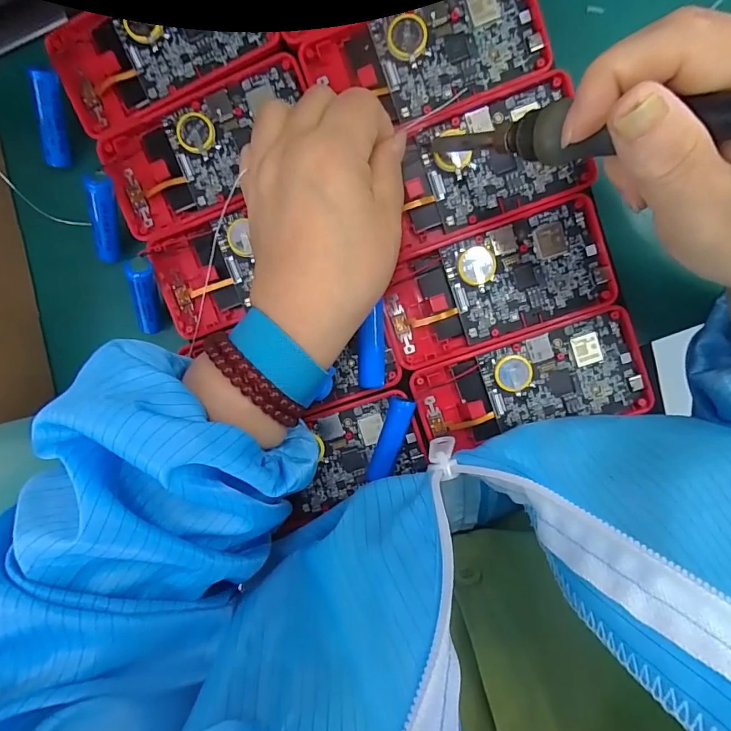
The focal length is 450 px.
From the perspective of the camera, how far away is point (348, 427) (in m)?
0.262

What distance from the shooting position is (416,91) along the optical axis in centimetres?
23.9

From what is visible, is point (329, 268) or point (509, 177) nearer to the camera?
point (329, 268)

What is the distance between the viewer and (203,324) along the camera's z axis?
26.0cm

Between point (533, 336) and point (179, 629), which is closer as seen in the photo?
point (179, 629)

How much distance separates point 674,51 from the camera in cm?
13.1

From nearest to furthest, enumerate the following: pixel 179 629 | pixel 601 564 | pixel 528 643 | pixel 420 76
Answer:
1. pixel 601 564
2. pixel 528 643
3. pixel 179 629
4. pixel 420 76

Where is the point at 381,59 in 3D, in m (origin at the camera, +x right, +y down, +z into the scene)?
(0.008, -0.164, 0.239)

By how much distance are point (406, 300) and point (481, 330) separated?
0.149ft

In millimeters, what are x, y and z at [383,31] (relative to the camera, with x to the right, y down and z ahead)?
(10, -177, 236)

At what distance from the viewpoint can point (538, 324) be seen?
24.7 centimetres

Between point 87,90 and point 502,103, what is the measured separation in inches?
9.24

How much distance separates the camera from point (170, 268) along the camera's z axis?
263 millimetres

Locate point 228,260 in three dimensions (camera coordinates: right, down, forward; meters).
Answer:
(-0.079, -0.060, 0.256)

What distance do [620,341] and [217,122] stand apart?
0.835ft

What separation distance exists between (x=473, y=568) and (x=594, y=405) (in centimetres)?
11.6

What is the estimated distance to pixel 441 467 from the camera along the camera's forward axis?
16.5cm

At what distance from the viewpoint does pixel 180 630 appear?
0.636 ft

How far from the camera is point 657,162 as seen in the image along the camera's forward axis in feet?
0.451

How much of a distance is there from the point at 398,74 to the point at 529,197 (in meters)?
0.097

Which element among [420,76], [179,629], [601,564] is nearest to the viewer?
[601,564]

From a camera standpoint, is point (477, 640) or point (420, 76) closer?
point (477, 640)

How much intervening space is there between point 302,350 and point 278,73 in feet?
0.531
